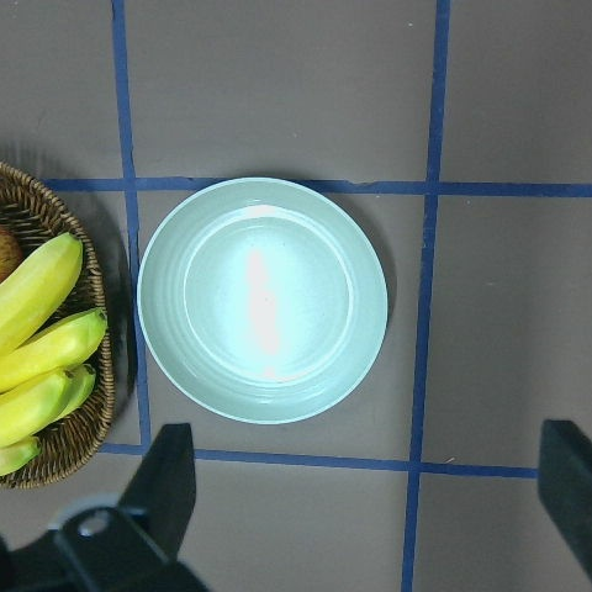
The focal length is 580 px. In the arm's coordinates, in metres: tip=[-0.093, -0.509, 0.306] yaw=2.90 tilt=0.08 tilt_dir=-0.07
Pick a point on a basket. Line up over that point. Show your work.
Basket: pixel (38, 205)
Going straight down, the gripper lands at: (376, 263)
Gap right in the image ≈ -0.262 m
Gap up in the image ≈ 0.048 m
Image right, in the arm's axes = (cos(yaw), sin(yaw)) = (cos(2.90), sin(2.90)) = (-0.971, 0.239)
Image up, in the arm's axes = (-sin(yaw), cos(yaw)) = (-0.239, -0.971)
Move = gap right × image right + gap up × image up = -0.262 × (-0.971, 0.239) + 0.048 × (-0.239, -0.971) = (0.243, -0.109) m
New position = tip + move = (-0.093, -0.509) + (0.243, -0.109) = (0.150, -0.618) m
Distance to move = √(0.243² + (-0.109)²) = 0.266 m
Lined up before the move (within 0.02 m)? 0.266 ≥ 0.02, so no
